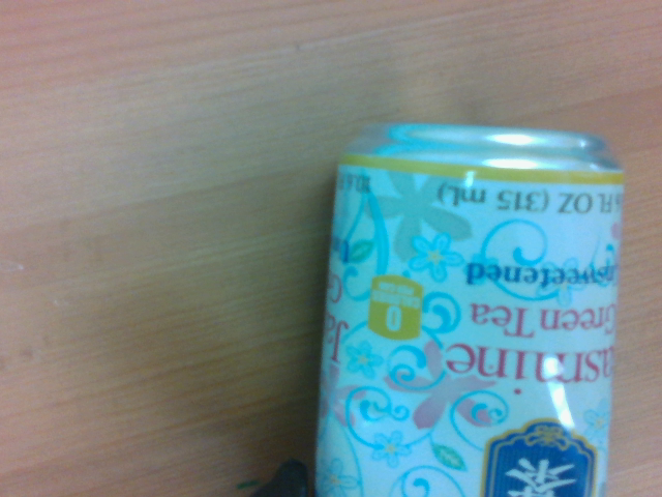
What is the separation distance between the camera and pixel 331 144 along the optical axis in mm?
142

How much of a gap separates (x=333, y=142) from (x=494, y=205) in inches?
2.03

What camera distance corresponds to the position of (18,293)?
0.14 meters

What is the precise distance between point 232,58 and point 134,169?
3.2 centimetres

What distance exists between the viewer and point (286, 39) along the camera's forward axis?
13.9cm

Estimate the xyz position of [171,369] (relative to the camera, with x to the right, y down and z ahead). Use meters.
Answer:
(-0.037, 0.029, 0.143)

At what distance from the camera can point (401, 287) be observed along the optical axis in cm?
10.5

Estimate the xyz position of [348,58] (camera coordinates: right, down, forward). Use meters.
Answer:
(0.003, -0.041, 0.141)

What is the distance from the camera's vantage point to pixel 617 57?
0.15 metres

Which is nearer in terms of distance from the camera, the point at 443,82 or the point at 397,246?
the point at 397,246

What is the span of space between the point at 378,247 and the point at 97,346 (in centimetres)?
7.2

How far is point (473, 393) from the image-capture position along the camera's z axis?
0.339 feet

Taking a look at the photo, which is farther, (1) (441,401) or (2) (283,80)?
(2) (283,80)

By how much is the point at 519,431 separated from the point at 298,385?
58 mm

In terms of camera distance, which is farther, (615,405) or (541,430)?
(615,405)

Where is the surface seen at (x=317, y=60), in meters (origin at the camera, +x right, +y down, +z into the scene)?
(-0.003, -0.040, 0.140)

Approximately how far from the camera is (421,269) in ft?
0.34

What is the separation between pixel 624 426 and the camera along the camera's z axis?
162mm

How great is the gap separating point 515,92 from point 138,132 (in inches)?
3.39

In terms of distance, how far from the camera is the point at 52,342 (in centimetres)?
13.9
